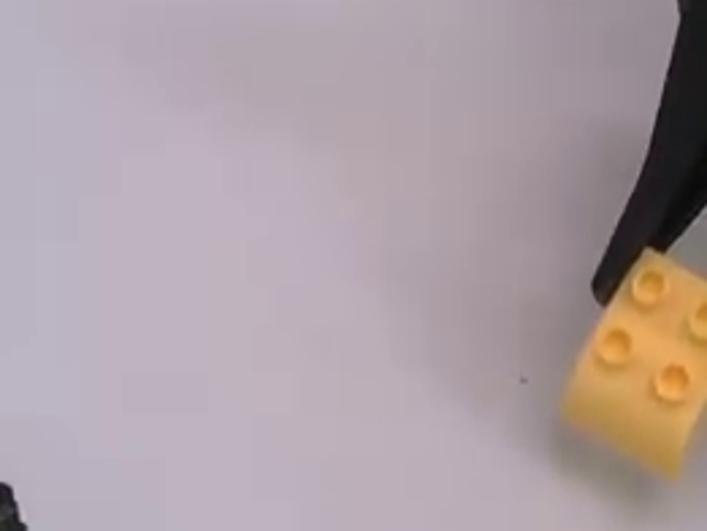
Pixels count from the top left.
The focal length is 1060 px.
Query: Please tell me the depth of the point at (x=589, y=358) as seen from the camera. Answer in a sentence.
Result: The z-distance from the camera to the point at (x=589, y=358) is 247 mm.
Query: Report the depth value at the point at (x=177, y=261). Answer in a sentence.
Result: The point at (x=177, y=261) sits 312 mm from the camera.
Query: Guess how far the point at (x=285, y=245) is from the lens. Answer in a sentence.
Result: From the look of it, the point at (x=285, y=245) is 316 mm from the camera.
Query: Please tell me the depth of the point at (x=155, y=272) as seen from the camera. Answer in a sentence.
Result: Measured from the camera, the point at (x=155, y=272) is 310 mm away.
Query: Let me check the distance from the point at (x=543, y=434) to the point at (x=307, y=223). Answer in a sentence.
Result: Measured point to point, the point at (x=543, y=434) and the point at (x=307, y=223) are 95 mm apart.
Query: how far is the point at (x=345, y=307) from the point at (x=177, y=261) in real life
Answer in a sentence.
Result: The distance of the point at (x=177, y=261) from the point at (x=345, y=307) is about 49 mm.
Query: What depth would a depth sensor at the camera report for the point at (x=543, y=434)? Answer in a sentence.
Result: The point at (x=543, y=434) is at a depth of 281 mm.
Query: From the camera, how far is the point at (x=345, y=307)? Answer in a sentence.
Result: The point at (x=345, y=307) is at a depth of 304 mm.
